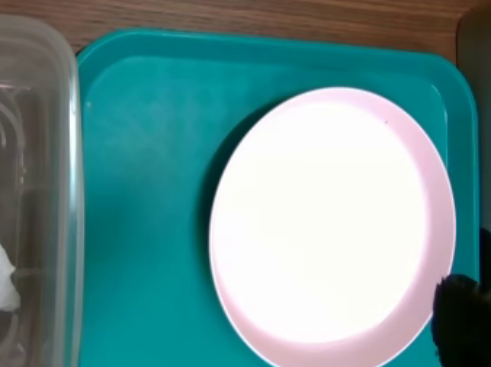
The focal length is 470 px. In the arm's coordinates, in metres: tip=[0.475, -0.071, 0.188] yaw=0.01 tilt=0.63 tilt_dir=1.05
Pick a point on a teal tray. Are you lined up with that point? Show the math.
Teal tray: pixel (177, 87)
Where the gripper would land, going straight down: (95, 206)
Gap right in the image ≈ 0.049 m
Gap up in the image ≈ 0.073 m
Image right, in the arm's axes = (cos(yaw), sin(yaw)) = (cos(0.01), sin(0.01)) = (1.000, 0.010)
Image up, in the arm's axes = (-sin(yaw), cos(yaw)) = (-0.010, 1.000)
Move = gap right × image right + gap up × image up = 0.049 × (1.000, 0.010) + 0.073 × (-0.010, 1.000) = (0.048, 0.073) m
New position = tip + move = (0.475, -0.071) + (0.048, 0.073) = (0.523, 0.002) m
Length of the move = √(0.048² + 0.073²) = 0.087 m
Lined up (within 0.02 m)? 0.087 ≥ 0.02, so no
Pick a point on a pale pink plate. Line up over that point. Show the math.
Pale pink plate: pixel (333, 219)
Where the gripper would land, going straight down: (95, 206)
Gap right in the image ≈ 0.160 m
Gap up in the image ≈ -0.013 m
Image right, in the arm's axes = (cos(yaw), sin(yaw)) = (cos(0.01), sin(0.01)) = (1.000, 0.010)
Image up, in the arm's axes = (-sin(yaw), cos(yaw)) = (-0.010, 1.000)
Move = gap right × image right + gap up × image up = 0.160 × (1.000, 0.010) + (-0.013) × (-0.010, 1.000) = (0.160, -0.011) m
New position = tip + move = (0.475, -0.071) + (0.160, -0.011) = (0.635, -0.082) m
Length of the move = √(0.160² + (-0.011)²) = 0.160 m
Lined up before the move (within 0.02 m)? 0.160 ≥ 0.02, so no
